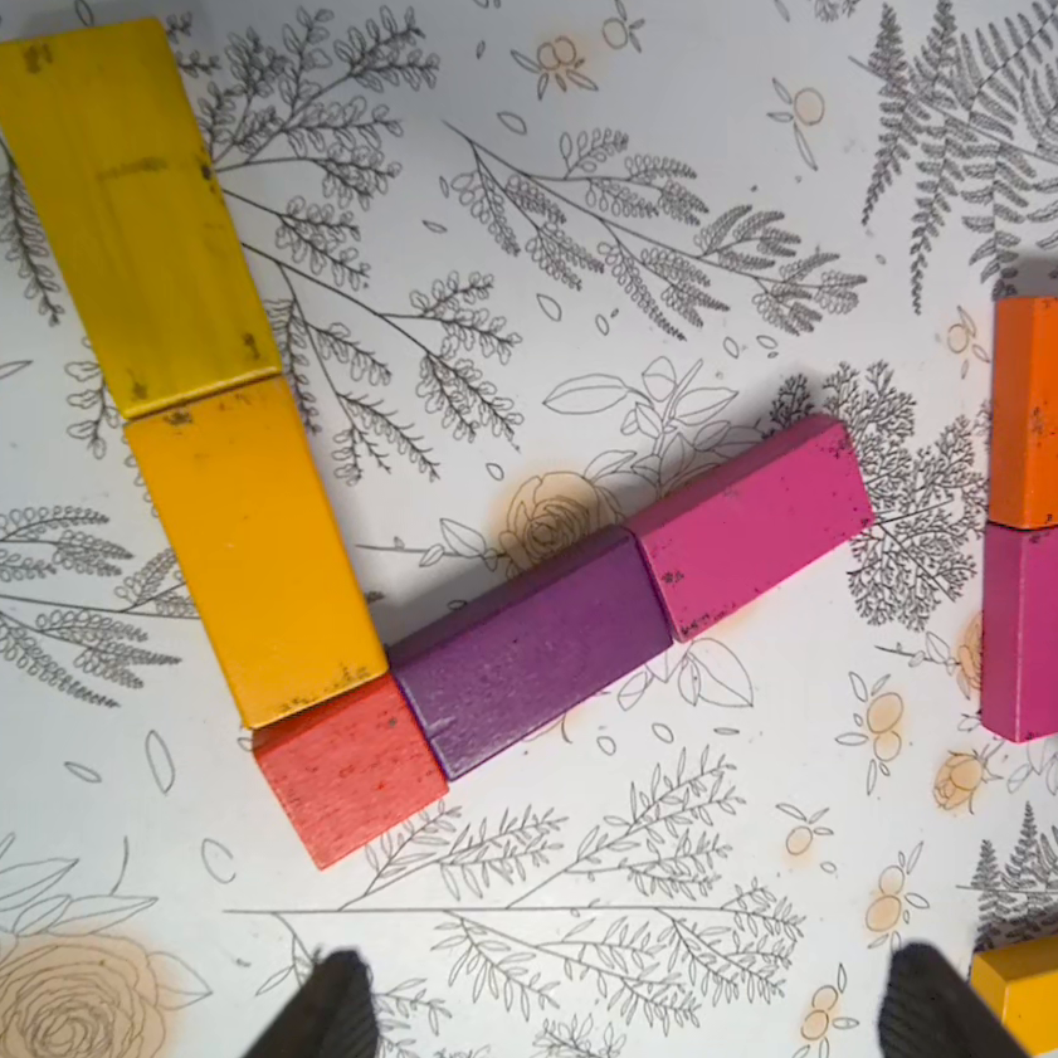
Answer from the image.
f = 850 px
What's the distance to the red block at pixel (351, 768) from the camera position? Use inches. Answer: Maybe 7.0 in.
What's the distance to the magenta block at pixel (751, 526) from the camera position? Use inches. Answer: Maybe 8.1 in.
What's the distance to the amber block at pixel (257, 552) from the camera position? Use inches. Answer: Maybe 6.4 in.
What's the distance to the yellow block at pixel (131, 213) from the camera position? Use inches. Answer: Maybe 5.8 in.
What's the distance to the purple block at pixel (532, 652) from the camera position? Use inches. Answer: Maybe 7.4 in.
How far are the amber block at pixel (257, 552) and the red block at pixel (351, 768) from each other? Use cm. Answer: Just about 4.7 cm.
